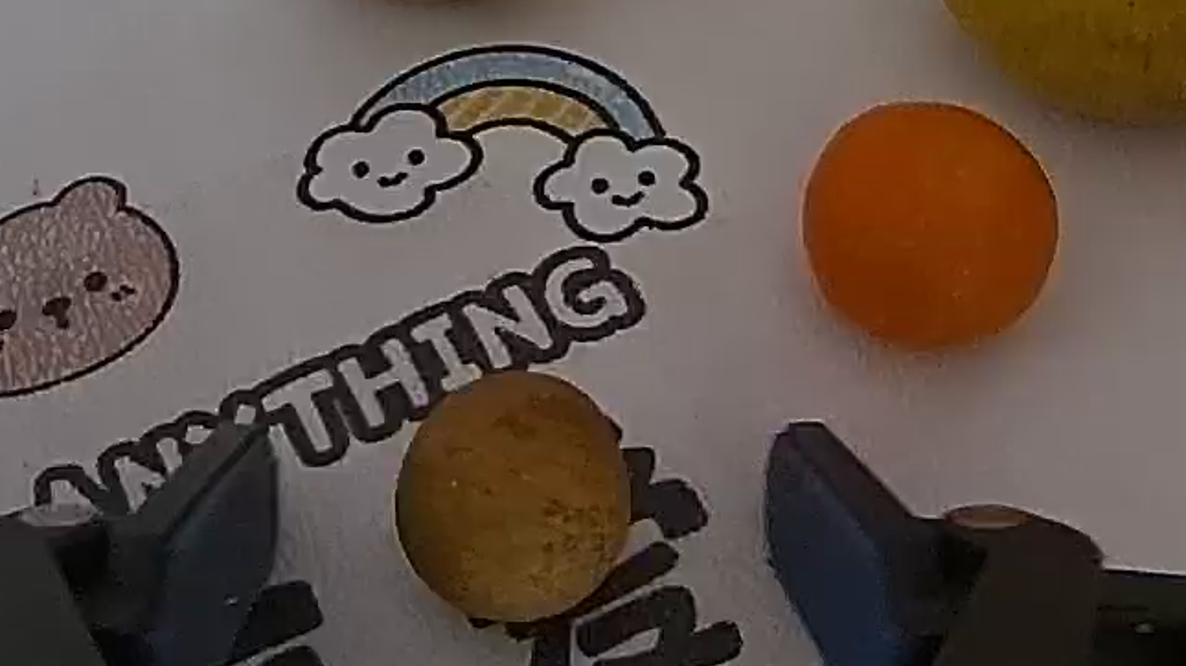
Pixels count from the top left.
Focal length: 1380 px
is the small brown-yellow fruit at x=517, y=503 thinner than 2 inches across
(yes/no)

yes

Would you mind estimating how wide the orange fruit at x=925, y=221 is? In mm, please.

It's about 34 millimetres across.

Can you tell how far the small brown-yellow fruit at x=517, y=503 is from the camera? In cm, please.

About 14.6 centimetres from the camera.

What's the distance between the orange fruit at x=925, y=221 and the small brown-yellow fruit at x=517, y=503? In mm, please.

Estimated: 63 millimetres.

